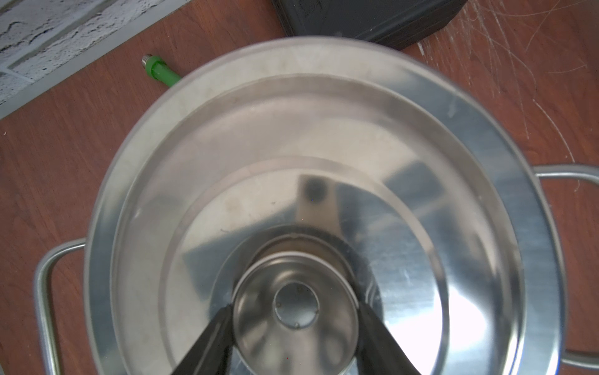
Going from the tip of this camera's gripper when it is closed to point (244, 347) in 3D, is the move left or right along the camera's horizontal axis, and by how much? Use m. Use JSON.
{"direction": "left", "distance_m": 0.022}

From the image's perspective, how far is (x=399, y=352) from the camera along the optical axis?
0.066 meters

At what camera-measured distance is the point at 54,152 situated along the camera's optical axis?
30.6 centimetres

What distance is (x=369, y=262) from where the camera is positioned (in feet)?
0.365

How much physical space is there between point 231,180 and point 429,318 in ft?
0.409

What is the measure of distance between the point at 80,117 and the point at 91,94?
3.5 cm

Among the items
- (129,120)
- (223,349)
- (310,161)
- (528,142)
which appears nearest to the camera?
(223,349)

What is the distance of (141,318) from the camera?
0.374 feet

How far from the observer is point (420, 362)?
4.35 inches

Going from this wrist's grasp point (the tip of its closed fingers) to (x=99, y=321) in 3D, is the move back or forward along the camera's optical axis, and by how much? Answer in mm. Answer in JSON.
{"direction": "forward", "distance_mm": 18}

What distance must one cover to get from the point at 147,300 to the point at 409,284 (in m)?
0.141

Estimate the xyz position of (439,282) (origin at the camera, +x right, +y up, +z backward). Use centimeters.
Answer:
(7.6, -4.5, -11.1)

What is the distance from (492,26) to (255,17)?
289 mm

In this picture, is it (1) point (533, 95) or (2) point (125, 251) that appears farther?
(1) point (533, 95)

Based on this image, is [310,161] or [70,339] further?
[70,339]

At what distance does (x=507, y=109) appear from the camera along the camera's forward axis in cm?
25.2

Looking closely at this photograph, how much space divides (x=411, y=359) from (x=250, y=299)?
92 mm

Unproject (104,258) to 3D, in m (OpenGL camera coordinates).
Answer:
(-0.100, -0.032, -0.110)

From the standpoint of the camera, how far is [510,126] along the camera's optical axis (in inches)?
9.95

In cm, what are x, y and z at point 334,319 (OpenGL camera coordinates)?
(1.7, -5.2, -9.2)

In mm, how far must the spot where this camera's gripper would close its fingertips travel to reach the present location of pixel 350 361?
29

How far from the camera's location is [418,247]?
0.111 metres

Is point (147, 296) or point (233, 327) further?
point (147, 296)

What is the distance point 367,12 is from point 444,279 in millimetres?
223

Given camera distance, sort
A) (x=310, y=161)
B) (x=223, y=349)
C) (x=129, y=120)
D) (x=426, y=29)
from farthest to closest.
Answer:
(x=129, y=120), (x=426, y=29), (x=310, y=161), (x=223, y=349)

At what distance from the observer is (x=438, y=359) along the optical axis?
0.361ft

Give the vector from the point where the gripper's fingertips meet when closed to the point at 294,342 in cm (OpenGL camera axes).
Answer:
(0.0, -1.2, 0.2)
